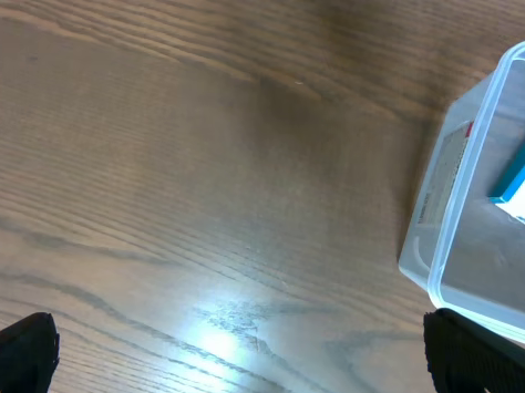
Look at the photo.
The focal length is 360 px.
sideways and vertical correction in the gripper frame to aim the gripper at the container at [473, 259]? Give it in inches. Move 7.7 inches to the right and 4.5 inches down.
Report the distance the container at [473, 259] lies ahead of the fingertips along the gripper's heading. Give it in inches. 7.6 inches along the approach axis.
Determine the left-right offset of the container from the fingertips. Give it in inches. Close to 7.7 inches to the right.
